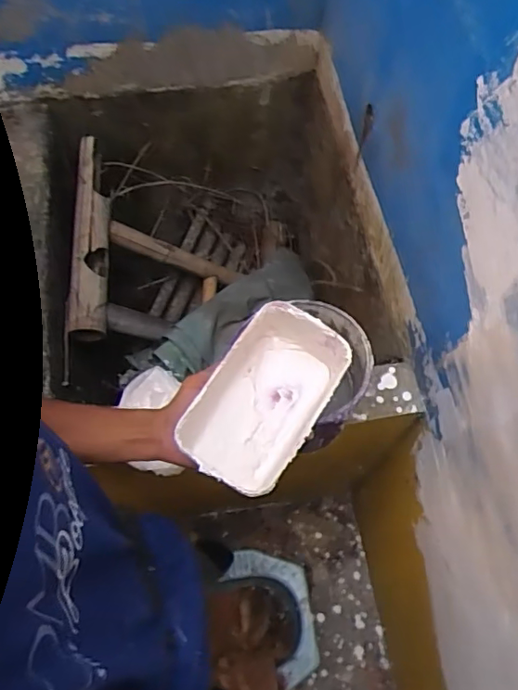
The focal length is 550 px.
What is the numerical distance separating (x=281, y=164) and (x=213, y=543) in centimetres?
110.3

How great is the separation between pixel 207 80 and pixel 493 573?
44.56 inches

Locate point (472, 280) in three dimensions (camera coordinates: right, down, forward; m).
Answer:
(0.269, -0.082, 0.696)

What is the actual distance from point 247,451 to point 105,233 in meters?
0.782

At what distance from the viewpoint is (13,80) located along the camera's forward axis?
1.169 metres

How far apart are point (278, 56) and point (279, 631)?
4.672 feet

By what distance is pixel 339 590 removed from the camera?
1.495 metres

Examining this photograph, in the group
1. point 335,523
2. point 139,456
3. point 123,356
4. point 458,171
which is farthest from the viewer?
point 335,523

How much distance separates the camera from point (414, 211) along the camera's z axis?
3.001ft

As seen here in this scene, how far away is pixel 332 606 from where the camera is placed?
1480 millimetres

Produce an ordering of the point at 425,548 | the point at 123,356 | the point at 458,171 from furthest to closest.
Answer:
1. the point at 123,356
2. the point at 425,548
3. the point at 458,171

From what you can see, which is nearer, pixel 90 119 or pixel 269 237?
pixel 90 119

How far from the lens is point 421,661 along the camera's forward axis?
1414mm

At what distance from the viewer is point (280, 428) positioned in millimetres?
604

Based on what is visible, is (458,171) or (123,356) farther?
(123,356)

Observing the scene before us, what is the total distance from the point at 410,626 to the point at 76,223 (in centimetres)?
129.8

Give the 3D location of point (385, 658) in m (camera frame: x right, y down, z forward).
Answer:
(0.330, 0.818, 1.433)

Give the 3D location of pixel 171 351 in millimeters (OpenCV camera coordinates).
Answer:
(-192, 13, 1206)

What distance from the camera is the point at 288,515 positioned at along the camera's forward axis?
1584 mm

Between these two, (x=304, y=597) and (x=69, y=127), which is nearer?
(x=69, y=127)

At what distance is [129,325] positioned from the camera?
1.212 meters

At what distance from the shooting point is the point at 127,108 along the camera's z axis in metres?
1.264

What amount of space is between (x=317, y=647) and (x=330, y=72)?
4.595 ft
